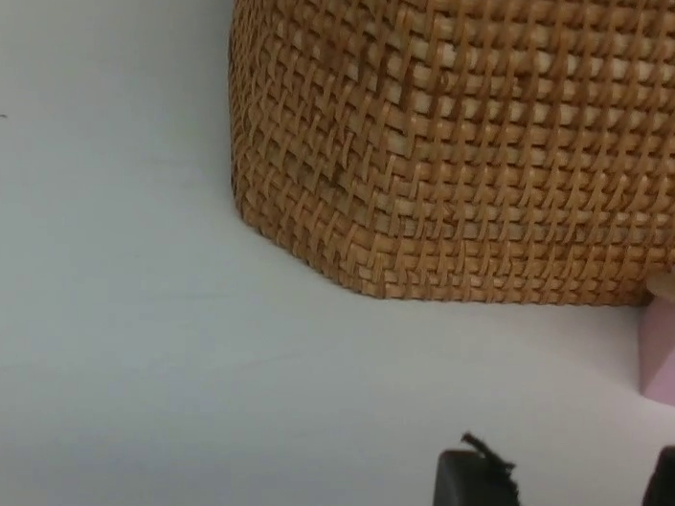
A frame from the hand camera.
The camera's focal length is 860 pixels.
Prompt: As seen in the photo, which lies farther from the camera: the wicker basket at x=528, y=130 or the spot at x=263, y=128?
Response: The spot at x=263, y=128

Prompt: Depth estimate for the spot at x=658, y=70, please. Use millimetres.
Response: 260 millimetres

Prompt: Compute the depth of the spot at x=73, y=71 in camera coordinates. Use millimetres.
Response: 388 millimetres

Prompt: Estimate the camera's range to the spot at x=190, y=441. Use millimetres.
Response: 249 millimetres

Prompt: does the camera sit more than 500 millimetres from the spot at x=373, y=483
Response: No

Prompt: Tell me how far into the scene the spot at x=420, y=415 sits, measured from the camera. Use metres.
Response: 0.276 metres

